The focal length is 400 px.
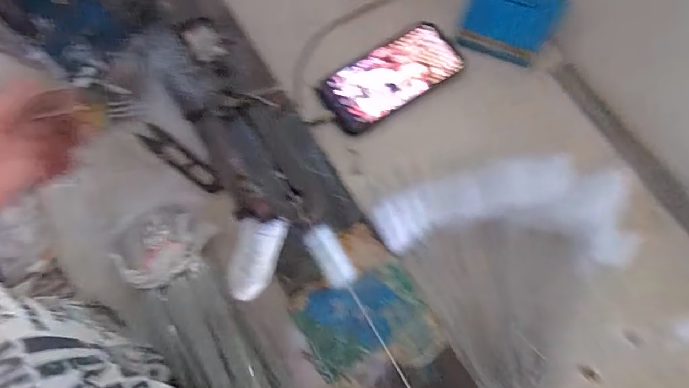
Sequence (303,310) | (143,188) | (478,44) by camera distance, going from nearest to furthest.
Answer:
(303,310) → (143,188) → (478,44)

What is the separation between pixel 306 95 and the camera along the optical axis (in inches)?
18.88

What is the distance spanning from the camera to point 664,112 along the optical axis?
47.2 centimetres

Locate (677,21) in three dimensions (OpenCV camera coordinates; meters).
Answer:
(0.347, -0.181, 0.416)

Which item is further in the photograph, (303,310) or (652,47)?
(652,47)

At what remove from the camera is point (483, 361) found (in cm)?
39.3

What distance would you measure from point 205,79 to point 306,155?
13.2 cm

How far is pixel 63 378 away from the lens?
0.683 ft

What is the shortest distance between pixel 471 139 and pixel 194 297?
0.33 metres

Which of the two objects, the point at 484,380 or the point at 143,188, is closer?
the point at 484,380

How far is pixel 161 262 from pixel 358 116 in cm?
25.5

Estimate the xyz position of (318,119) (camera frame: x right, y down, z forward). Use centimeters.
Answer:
(-2.9, -8.6, 46.4)

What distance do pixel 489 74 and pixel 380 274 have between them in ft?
0.91

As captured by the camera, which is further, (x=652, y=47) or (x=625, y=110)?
(x=625, y=110)

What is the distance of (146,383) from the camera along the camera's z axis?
0.882 ft

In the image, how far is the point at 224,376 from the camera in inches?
14.53

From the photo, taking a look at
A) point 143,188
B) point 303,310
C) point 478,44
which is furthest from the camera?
point 478,44

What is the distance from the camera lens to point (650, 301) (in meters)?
0.41

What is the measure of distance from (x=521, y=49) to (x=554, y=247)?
0.781 feet

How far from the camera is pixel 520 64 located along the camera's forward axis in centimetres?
48.5

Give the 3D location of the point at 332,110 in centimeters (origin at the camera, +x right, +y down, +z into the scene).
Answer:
(-1.4, -9.7, 46.5)

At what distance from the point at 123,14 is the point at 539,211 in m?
0.48

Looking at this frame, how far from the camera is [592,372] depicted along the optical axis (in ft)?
1.31
